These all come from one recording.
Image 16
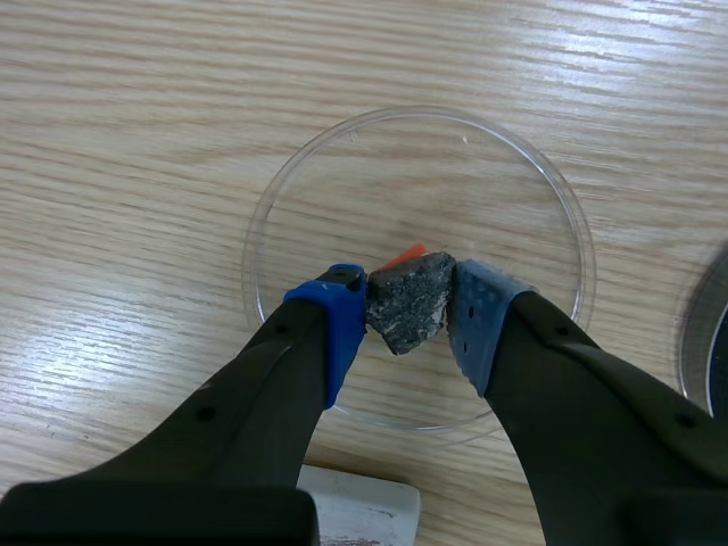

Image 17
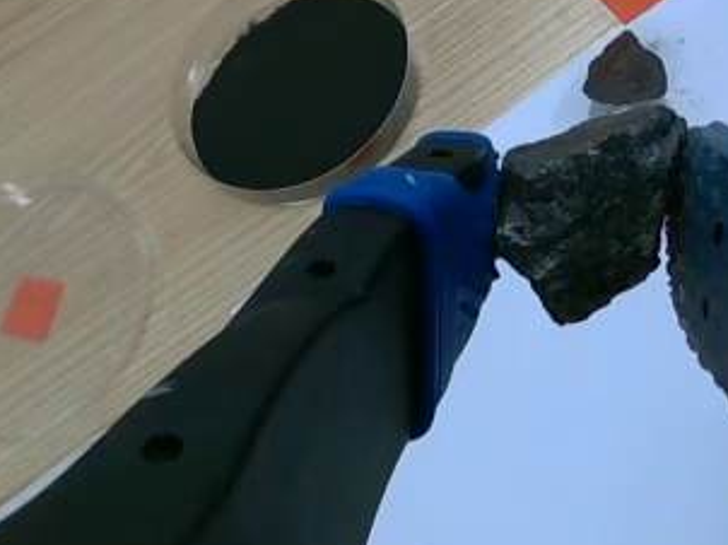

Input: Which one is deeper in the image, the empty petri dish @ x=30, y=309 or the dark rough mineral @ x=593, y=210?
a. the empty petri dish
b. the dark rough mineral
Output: a.
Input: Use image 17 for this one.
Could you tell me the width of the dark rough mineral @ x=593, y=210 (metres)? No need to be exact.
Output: 0.03 m
